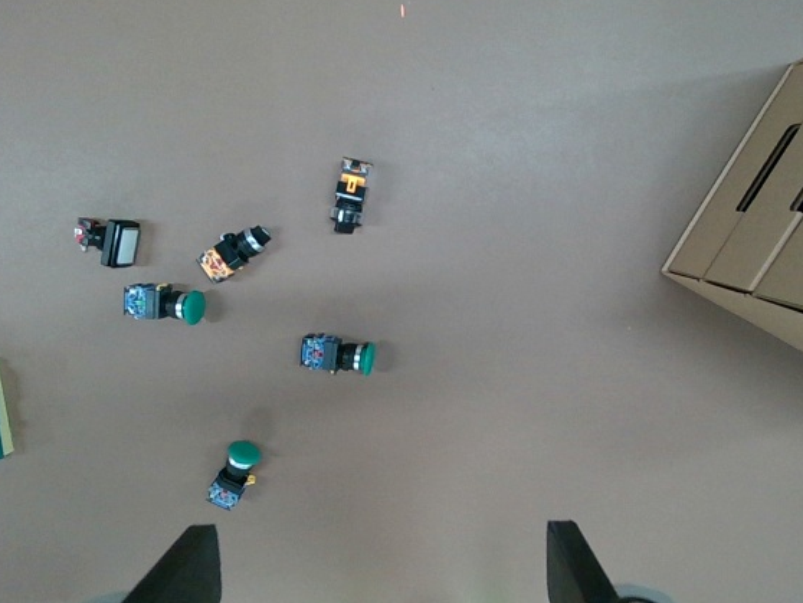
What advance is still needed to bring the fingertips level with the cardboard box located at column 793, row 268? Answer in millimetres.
around 254 millimetres

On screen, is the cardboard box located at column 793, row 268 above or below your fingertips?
above

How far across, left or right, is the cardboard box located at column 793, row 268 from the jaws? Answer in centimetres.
right 29.0 centimetres

